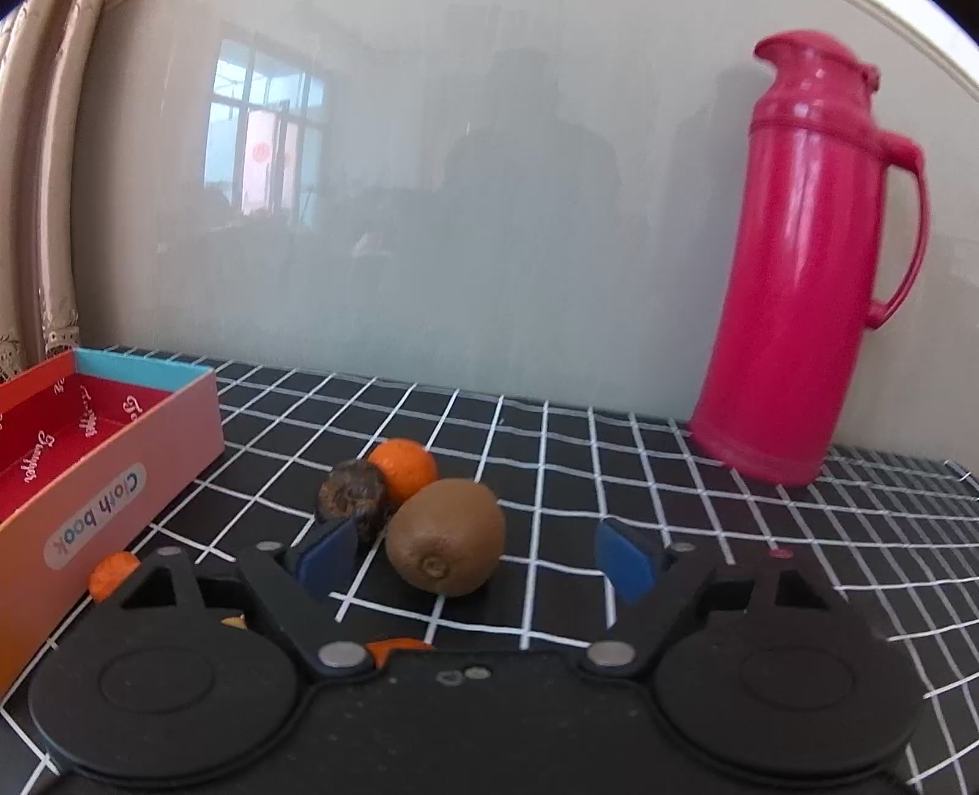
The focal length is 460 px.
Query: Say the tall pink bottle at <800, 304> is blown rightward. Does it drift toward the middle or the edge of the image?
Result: the edge
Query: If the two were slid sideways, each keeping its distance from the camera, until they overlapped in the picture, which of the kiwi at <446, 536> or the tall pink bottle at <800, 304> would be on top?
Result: the kiwi
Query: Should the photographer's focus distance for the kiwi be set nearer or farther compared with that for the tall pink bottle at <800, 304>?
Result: nearer
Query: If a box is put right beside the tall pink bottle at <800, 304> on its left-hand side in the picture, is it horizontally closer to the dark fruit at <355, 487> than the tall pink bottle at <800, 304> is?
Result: yes
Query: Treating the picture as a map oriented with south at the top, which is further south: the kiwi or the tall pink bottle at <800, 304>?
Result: the tall pink bottle
